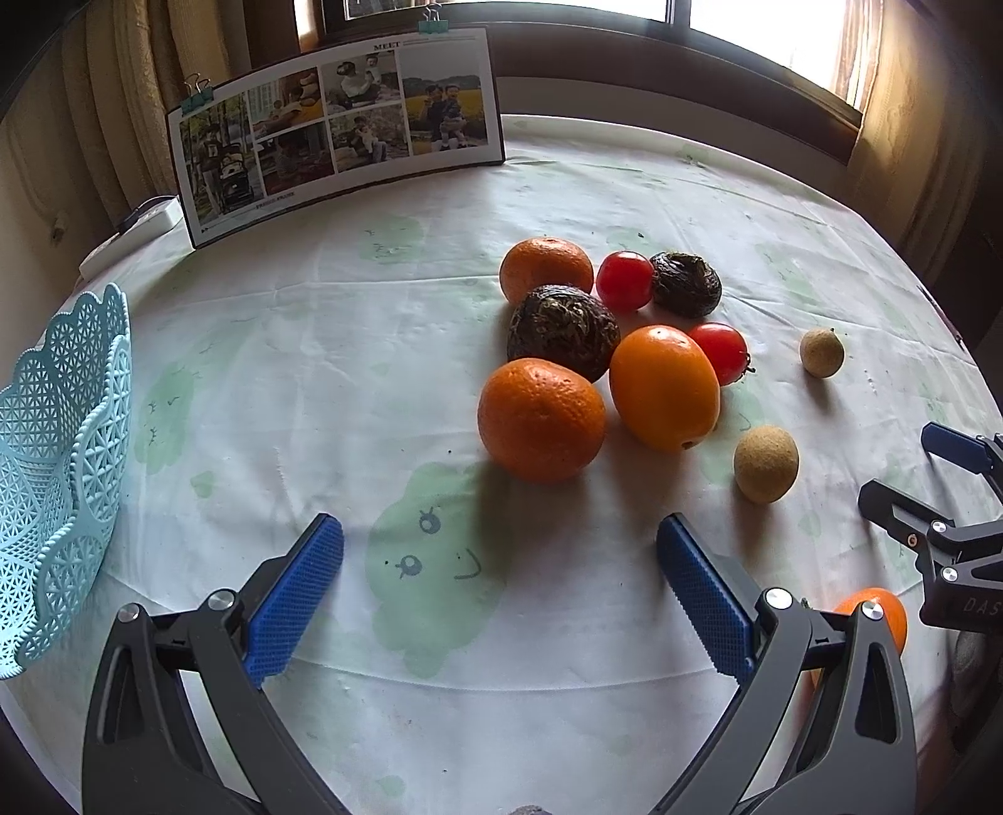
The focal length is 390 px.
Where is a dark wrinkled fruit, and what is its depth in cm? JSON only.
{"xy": [687, 287], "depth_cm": 15.9}
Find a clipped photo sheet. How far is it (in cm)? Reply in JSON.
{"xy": [339, 120], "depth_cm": 22.9}
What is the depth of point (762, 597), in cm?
6.3
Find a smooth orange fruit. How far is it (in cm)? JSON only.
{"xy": [541, 417], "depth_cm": 10.0}
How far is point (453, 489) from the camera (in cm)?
12.0
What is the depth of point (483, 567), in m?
0.106
